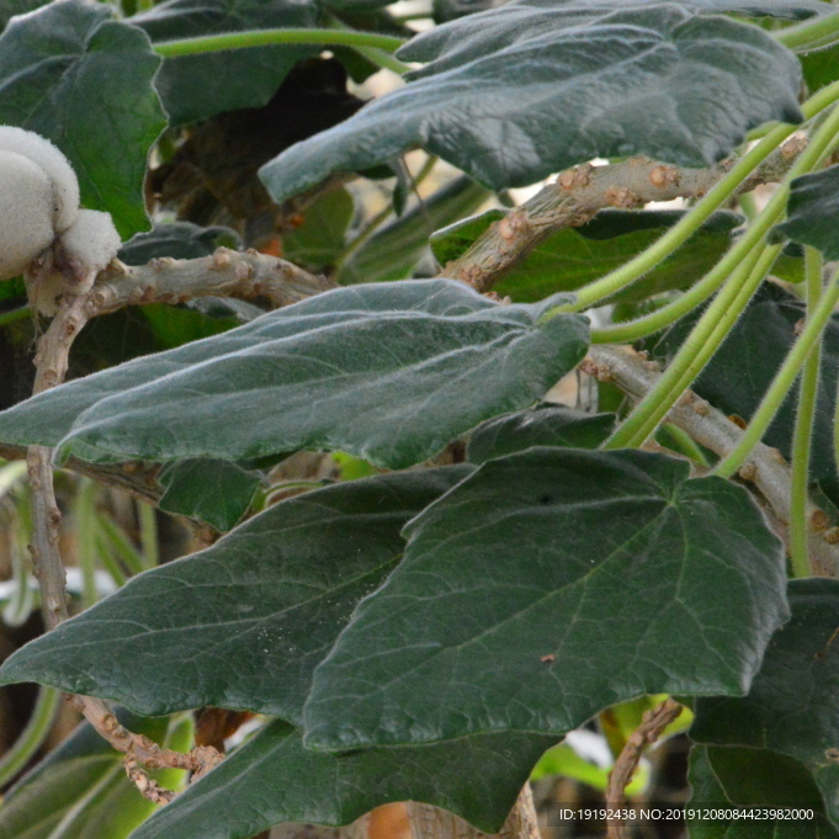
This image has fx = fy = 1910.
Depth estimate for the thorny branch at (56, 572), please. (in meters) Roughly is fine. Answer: Roughly 0.46 m
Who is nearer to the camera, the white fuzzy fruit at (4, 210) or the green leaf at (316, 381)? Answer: The green leaf
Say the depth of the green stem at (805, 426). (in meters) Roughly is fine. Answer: Roughly 0.42 m
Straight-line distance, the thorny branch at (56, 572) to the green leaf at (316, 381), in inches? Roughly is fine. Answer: Roughly 5 in
